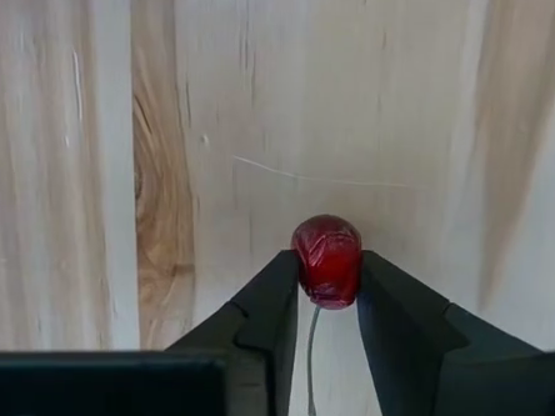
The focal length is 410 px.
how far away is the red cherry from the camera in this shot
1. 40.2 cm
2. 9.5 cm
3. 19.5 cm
2
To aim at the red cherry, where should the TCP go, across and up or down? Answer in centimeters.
Left 0.3 cm, up 1.4 cm.
